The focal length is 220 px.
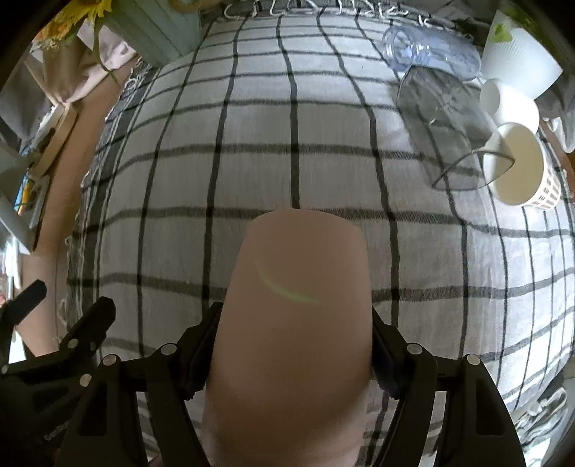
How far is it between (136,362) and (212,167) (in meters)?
0.135

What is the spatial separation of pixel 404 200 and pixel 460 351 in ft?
0.382

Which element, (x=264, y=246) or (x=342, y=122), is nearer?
(x=264, y=246)

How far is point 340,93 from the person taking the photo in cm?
15.7

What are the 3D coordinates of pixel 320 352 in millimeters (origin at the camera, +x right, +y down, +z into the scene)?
(10, 35, 67)

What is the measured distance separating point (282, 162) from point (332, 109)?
2.68 inches

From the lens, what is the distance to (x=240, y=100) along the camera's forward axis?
0.162 m

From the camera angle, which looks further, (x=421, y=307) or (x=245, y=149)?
(x=245, y=149)

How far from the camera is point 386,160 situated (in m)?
0.141

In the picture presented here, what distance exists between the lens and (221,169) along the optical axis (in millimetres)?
148

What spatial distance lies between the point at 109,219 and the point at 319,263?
19.0cm

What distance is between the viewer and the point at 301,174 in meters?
0.143

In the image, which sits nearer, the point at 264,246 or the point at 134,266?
the point at 264,246

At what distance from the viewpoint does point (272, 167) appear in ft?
0.476

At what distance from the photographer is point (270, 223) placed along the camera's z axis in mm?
90

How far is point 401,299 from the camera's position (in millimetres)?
121

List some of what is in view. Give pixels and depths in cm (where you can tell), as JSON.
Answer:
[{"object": "grey glass", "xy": [442, 129]}, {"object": "beige cup", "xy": [298, 308], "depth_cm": 7.2}, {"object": "checked cloth", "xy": [251, 151], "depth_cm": 14.9}, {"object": "clear tumbler", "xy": [427, 50]}]

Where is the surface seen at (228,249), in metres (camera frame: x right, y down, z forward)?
(-0.039, 0.001, 0.136)
